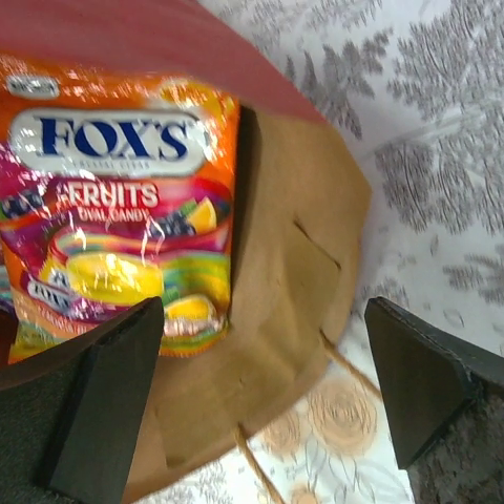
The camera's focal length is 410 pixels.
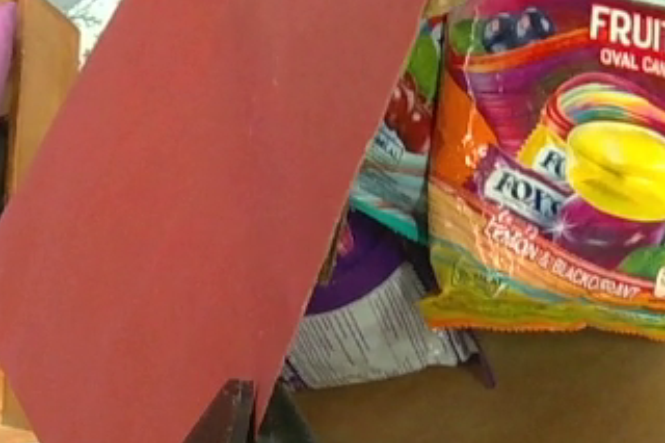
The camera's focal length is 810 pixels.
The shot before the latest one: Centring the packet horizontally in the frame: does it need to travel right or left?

right

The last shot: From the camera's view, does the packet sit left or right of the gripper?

right

